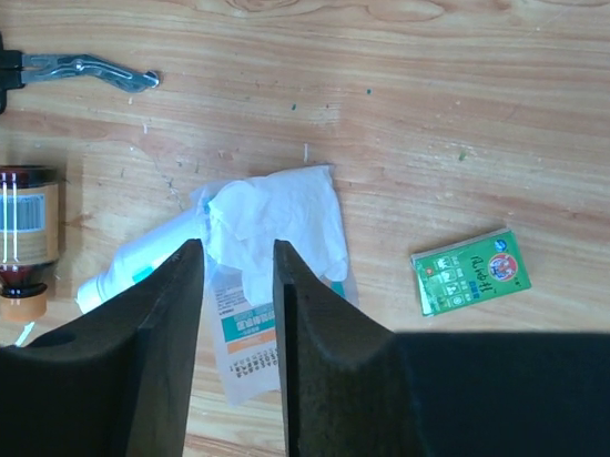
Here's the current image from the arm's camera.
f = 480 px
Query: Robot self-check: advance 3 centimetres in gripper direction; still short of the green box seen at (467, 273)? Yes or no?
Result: yes
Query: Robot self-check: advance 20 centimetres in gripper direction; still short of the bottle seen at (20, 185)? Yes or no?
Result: no
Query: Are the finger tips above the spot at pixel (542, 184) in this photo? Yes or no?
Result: no
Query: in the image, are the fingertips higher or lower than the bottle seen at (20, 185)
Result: lower
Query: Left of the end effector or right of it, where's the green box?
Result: right
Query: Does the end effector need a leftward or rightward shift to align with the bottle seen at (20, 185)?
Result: left
